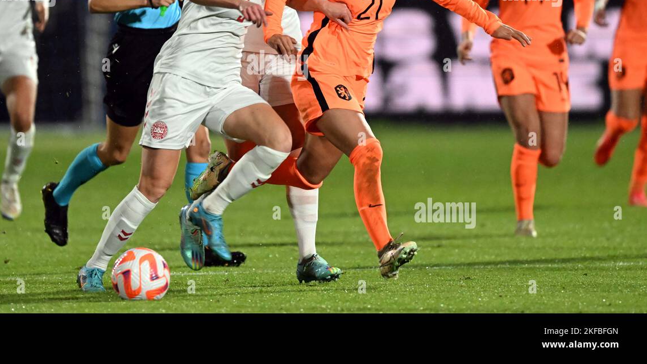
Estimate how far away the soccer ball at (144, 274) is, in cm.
510.9
